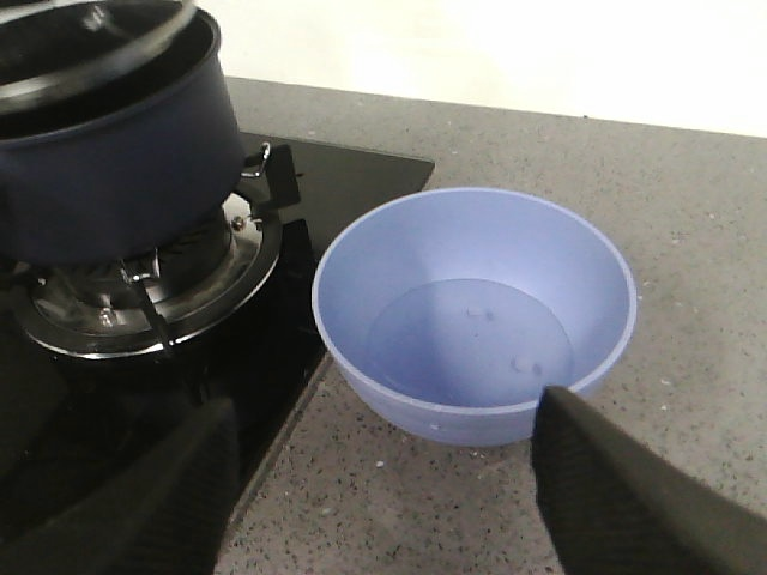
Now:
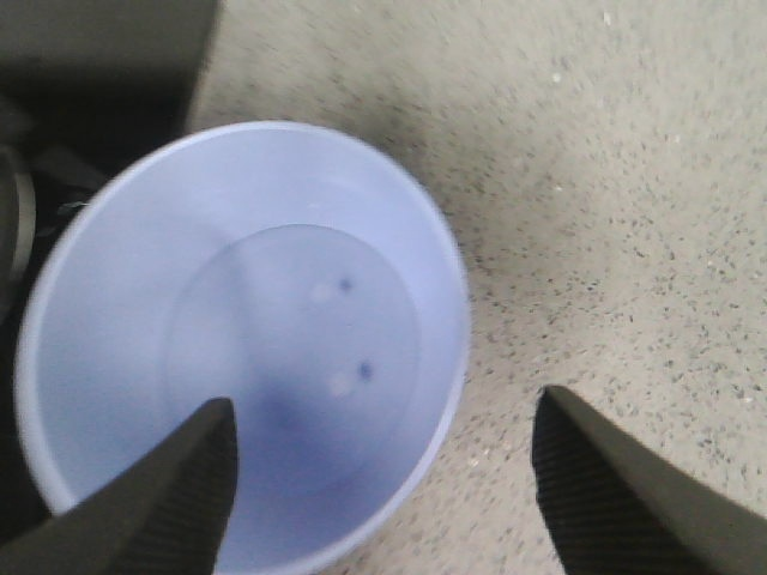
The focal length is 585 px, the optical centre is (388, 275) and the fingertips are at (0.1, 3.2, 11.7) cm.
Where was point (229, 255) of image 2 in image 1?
[427, 288]
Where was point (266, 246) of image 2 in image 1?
[455, 287]
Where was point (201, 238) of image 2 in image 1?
[414, 270]
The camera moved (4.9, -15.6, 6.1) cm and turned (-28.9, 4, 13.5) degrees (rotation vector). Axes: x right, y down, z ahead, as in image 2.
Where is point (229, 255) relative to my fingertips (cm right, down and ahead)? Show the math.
Same point in image 1: (427, 288)
Lens distortion: small
Corrected for the turn = (427, 288) rotated by (28.9, -4, -13.5) degrees = (352, -34)
Shift in y = -34 − 255 = -289 px
Pixels from centre = -34 − 275 = -309 px
Depth = (focal length × move down − pixels from centre × move ahead) / shift = (585 × (-15.6) − (-309) × 6.1) / (-289) = (-9126 − (-1884.9)) / (-289) = -7241.1 / (-289) = 25.1 cm
Right of the camera = (x − centre x) × depth / focal length = (229 − 388) × 25.1 / 585 = -6.8 cm
Down from the camera = (y − centre y) × depth / focal length = (255 − 275) × 25.1 / 585 = -0.9 cm
Offset = (right, down, depth) − fingertips = (-6.8, -0.9, 25.1) − (0.1, 3.2, 11.7) = (-6.9, -4.1, 13.4) cm
Between the fingers? no
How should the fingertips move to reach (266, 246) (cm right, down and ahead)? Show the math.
Same point in image 1: (455, 287)
Lens distortion: small
Corrected for the turn = (455, 287) rotated by (28.9, -4, -13.5) degrees = (382, -43)
Shift in y = -43 − 246 = -289 px
Pixels from centre = -43 − 275 = -318 px
Depth = (focal length × move down − pixels from centre × move ahead) / shift = (585 × (-15.6) − (-318) × 6.1) / (-289) = (-9126 − (-1939.8)) / (-289) = -7186.2 / (-289) = 24.9 cm
Right of the camera = (x − centre x) × depth / focal length = (266 − 388) × 24.9 / 585 = -5.2 cm
Down from the camera = (y − centre y) × depth / focal length = (246 − 275) × 24.9 / 585 = -1.2 cm
Offset = (right, down, depth) − fingertips = (-5.2, -1.2, 24.9) − (0.1, 3.2, 11.7) = (-5.3, -4.4, 13.2) cm
Between the fingers? no
